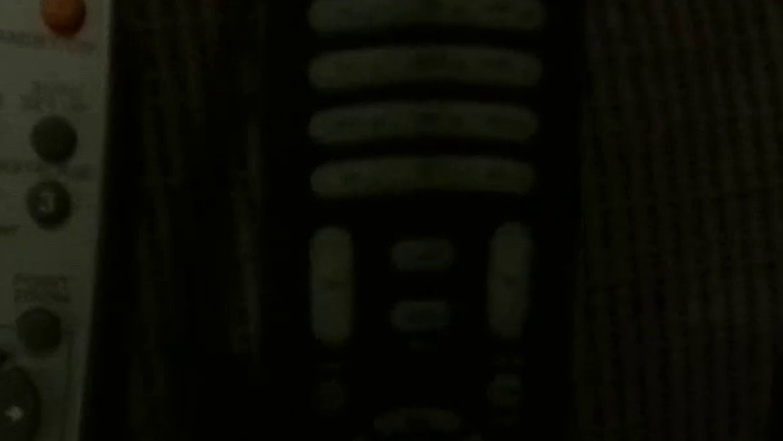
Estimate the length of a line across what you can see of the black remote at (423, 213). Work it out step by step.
Actual size ≈ 4.3 cm
Edge pixels: (265, 213), (579, 213)
Size in pixels = 579 - 265 = 314 px
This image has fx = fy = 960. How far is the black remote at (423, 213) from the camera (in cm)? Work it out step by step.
Depth = focal length × actual size / size in pixels = 960 × 4.3 / 314 = 13.1 cm
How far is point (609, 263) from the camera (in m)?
0.201
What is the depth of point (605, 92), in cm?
20.1
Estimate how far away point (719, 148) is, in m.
0.204
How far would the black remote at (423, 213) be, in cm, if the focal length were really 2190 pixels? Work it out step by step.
Depth = focal length × actual size / size in pixels = 2190 × 4.3 / 314 = 30.0 cm
